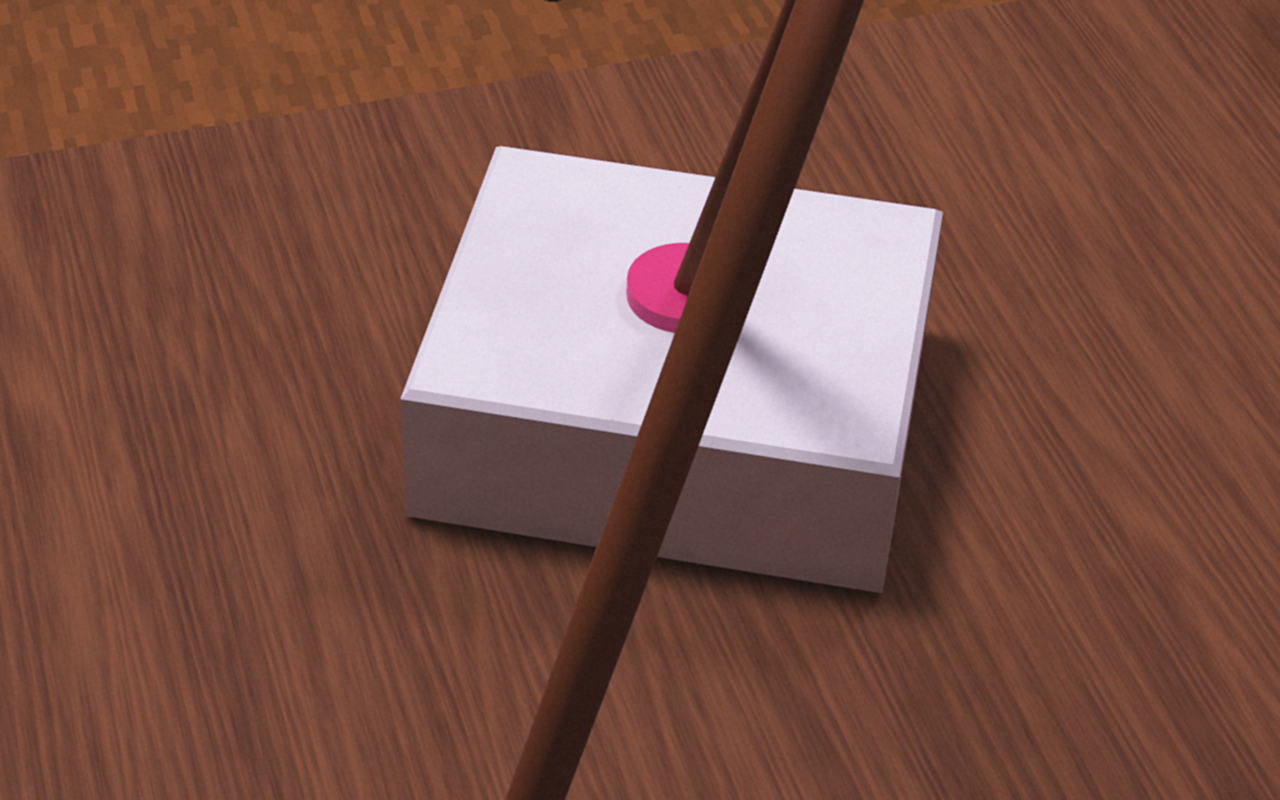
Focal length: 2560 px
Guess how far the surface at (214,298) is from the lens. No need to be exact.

About 0.71 m

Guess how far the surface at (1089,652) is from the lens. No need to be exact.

About 0.63 m

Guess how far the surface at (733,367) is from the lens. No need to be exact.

About 0.63 m

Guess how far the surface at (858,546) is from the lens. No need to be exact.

About 0.63 m

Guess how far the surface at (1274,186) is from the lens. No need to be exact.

About 0.77 m

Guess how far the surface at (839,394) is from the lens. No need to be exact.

About 0.63 m

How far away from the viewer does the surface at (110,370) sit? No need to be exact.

About 0.69 m

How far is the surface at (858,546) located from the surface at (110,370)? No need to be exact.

About 0.21 m

